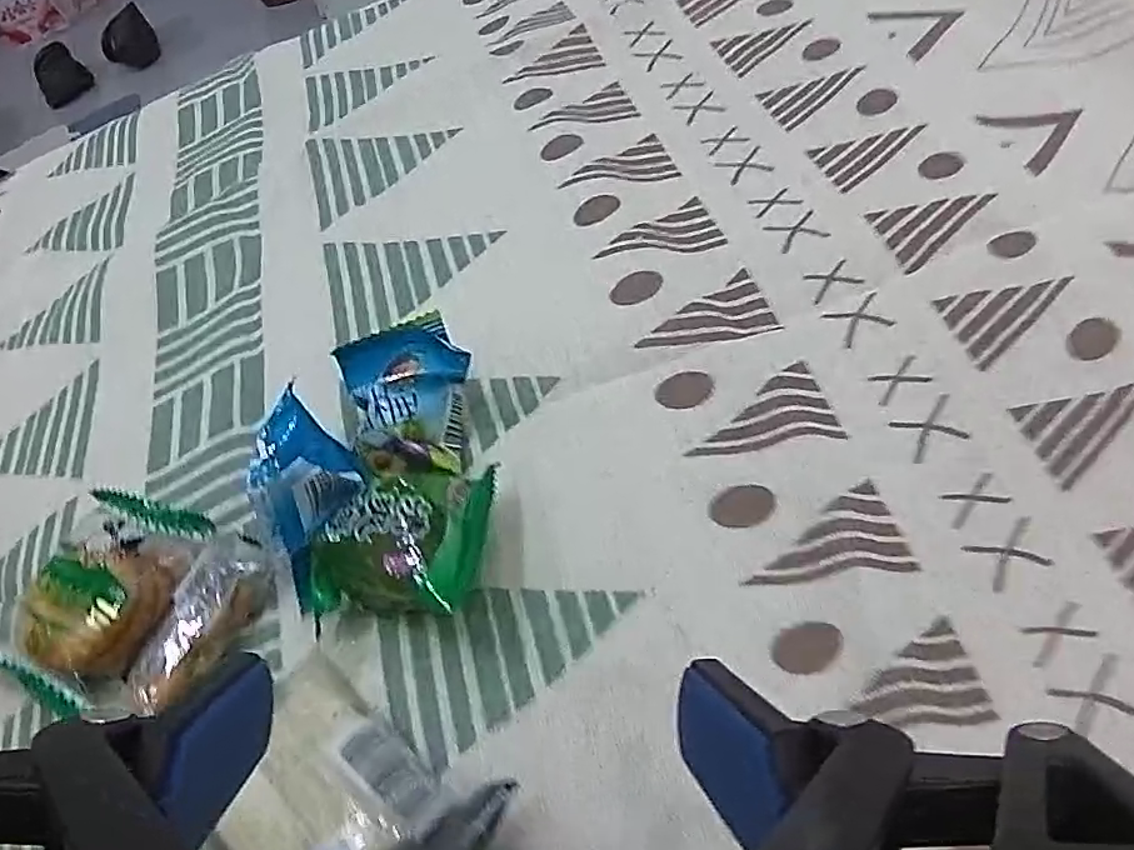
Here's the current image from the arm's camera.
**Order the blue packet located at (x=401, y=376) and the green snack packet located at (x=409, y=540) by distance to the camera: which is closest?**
The green snack packet is nearer.

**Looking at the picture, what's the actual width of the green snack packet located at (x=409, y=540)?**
That'd be about 4.6 centimeters.

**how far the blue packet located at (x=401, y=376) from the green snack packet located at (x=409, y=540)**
roughly 6.3 centimeters

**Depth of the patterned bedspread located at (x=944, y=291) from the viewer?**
Its depth is about 26.6 centimeters.

